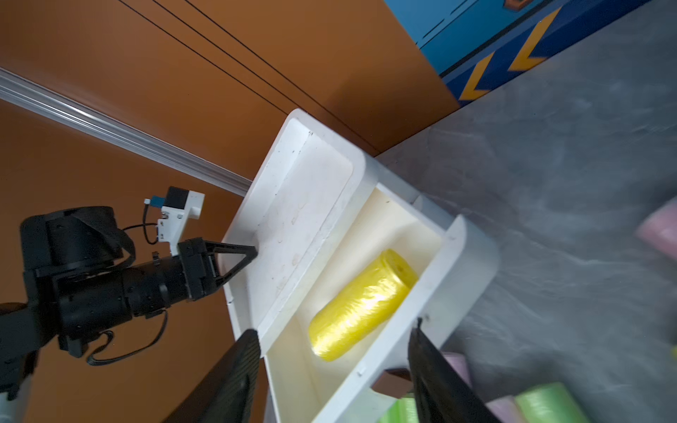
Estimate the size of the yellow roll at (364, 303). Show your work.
Actual span ≈ 13.8 cm
Opposite edges: (313, 351), (408, 264)
Span in pixels = √((408 - 313)² + (351 - 264)²) = 129 px
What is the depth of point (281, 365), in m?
0.281
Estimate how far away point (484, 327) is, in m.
0.322
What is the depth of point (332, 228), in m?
0.238
